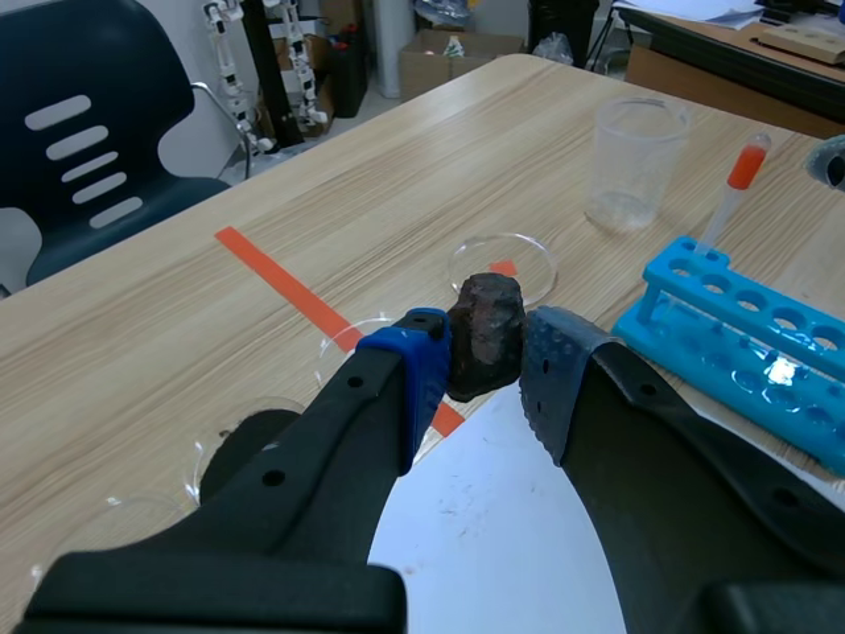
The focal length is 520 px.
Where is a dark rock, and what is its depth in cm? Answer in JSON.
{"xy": [489, 313], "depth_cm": 15.0}
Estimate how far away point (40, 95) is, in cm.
80.1
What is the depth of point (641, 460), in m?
0.097
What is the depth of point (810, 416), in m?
0.320
